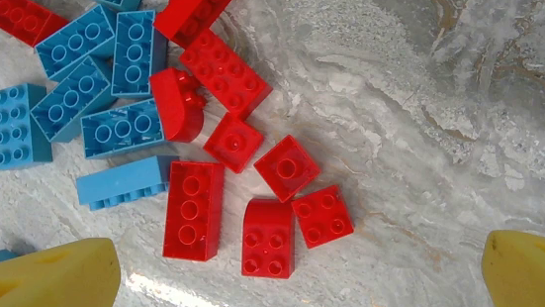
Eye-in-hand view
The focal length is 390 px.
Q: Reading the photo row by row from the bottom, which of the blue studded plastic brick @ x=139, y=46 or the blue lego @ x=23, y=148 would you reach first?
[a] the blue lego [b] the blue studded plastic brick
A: a
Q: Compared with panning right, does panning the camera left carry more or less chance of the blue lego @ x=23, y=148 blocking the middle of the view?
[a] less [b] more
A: b
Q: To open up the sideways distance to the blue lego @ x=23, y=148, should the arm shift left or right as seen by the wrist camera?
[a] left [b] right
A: b
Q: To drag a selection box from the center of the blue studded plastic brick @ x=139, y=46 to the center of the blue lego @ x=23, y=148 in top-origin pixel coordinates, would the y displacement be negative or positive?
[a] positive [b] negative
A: a
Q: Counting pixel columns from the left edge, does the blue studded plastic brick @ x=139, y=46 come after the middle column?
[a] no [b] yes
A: a
